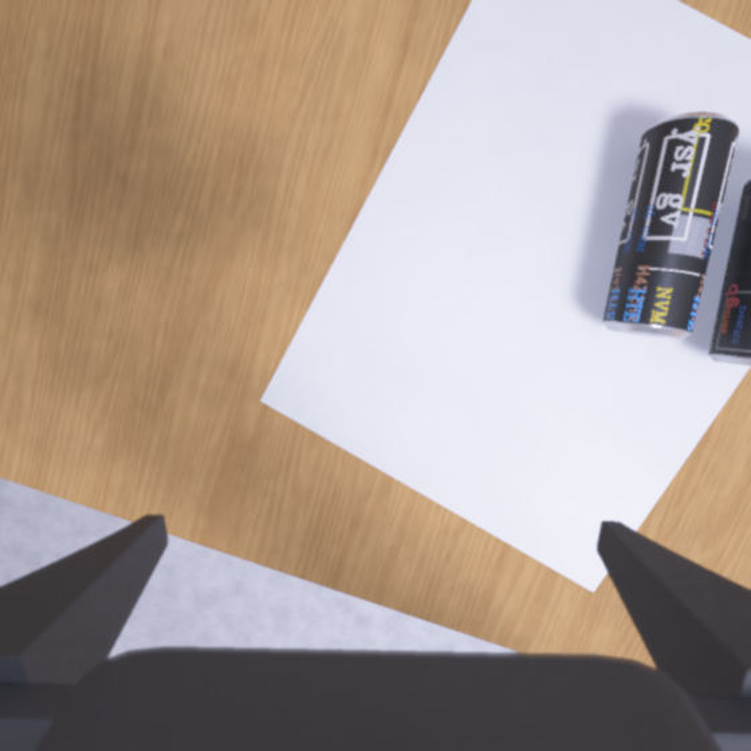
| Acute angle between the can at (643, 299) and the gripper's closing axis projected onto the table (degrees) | 82 |
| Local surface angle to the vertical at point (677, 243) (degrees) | 81 |
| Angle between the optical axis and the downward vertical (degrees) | 8 |
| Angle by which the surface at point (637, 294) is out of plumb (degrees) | 46 |
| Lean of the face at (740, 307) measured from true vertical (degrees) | 17 |
